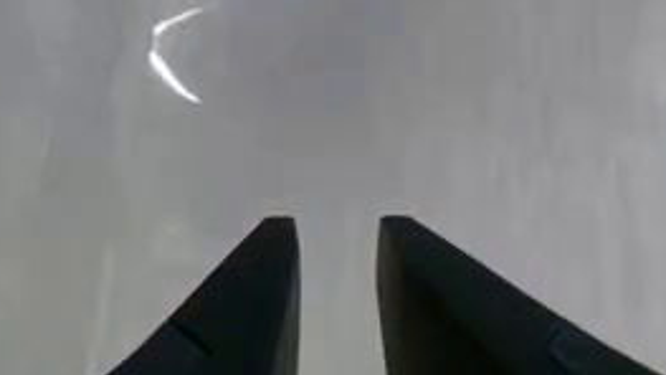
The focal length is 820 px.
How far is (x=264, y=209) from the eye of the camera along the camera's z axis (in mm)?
264

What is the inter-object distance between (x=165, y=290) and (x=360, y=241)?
6.3 centimetres

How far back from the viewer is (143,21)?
28.9 centimetres

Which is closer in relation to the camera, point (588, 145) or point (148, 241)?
point (148, 241)

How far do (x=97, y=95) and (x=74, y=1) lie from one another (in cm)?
4.2

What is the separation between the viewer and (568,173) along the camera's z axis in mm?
296

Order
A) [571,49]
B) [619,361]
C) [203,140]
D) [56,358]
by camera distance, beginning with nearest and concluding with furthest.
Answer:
1. [619,361]
2. [56,358]
3. [203,140]
4. [571,49]

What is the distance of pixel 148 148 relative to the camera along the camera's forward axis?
10.46 inches

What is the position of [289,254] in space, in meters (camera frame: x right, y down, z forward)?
(-0.005, 0.007, 0.094)

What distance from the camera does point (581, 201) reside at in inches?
11.44

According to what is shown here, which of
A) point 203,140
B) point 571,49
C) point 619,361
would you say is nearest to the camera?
point 619,361

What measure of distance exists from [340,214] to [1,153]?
10.9 cm

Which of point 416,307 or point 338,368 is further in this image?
point 338,368

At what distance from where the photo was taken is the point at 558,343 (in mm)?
75

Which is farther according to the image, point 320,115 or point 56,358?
point 320,115

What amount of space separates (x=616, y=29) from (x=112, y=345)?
9.08 inches

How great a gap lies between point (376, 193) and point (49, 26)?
0.127m

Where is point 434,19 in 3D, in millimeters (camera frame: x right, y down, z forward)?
(39, -65, 319)

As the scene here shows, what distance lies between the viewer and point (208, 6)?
0.980ft

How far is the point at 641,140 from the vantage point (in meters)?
0.309

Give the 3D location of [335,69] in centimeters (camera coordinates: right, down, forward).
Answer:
(0.0, -4.3, 29.7)

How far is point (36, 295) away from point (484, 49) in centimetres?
18.4

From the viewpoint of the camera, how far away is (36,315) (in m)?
0.234
